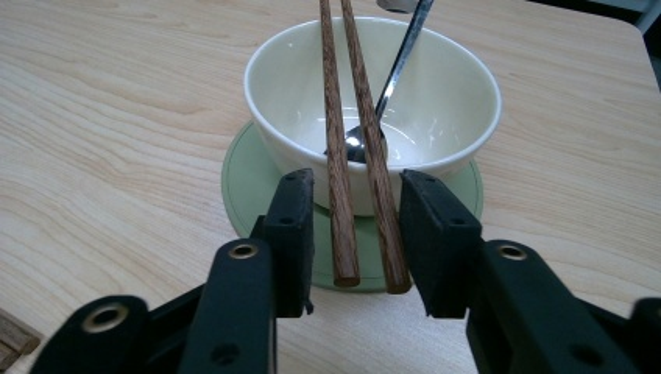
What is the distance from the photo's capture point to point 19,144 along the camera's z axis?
0.221 m

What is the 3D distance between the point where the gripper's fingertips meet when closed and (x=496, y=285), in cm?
5.6

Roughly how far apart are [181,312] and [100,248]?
14.6 centimetres

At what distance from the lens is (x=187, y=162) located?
0.216 m

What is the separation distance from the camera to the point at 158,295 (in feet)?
0.533

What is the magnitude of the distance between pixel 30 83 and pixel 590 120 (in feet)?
1.425

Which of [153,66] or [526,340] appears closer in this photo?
[526,340]

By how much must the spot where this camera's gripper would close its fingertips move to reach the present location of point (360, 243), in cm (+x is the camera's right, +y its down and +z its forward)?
(0.8, 2.4, 6.8)

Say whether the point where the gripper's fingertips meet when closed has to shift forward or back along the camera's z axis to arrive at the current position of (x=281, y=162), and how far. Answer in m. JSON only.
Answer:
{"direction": "forward", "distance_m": 0.039}

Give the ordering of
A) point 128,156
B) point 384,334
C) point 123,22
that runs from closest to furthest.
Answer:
1. point 384,334
2. point 128,156
3. point 123,22

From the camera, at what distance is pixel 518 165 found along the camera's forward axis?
226 millimetres

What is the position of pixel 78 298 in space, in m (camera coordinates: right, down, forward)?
(-0.119, 0.053, 0.160)

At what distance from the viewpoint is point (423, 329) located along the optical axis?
0.515ft

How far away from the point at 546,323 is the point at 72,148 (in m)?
0.267

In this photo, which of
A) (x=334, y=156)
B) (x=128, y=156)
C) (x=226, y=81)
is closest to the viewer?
(x=334, y=156)

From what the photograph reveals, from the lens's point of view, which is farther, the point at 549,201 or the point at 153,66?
the point at 153,66

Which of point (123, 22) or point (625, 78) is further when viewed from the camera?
point (123, 22)

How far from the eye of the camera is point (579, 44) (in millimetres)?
336

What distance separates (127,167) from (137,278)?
3.13 inches

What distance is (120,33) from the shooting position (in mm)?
313

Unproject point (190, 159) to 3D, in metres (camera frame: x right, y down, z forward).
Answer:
(-0.089, -0.017, 0.218)

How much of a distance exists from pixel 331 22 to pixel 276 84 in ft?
0.156

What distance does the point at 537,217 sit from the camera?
0.657ft

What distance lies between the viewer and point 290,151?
130 mm

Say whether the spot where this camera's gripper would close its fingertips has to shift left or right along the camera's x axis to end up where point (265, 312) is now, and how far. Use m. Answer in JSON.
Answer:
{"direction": "left", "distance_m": 0.019}

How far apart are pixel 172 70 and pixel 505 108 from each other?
271mm

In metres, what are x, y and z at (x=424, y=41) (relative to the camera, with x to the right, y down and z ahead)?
(0.055, -0.084, 0.194)
